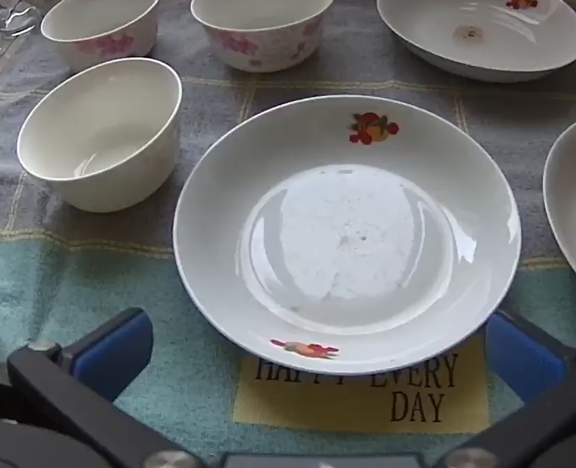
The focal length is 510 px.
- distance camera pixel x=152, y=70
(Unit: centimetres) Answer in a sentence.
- Its depth is about 31.8 centimetres.
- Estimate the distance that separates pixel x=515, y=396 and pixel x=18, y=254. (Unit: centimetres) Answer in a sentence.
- That's roughly 30.2 centimetres.
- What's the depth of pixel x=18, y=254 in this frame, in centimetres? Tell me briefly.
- Estimated at 30.0 centimetres.
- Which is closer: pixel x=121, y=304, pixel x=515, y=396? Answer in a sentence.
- Pixel x=515, y=396 is closer.
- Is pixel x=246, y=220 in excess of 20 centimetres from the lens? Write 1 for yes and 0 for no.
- 1
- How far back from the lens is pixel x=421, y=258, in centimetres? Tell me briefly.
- About 27.5 centimetres.
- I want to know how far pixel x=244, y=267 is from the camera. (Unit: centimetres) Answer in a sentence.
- It's roughly 27.7 centimetres from the lens.
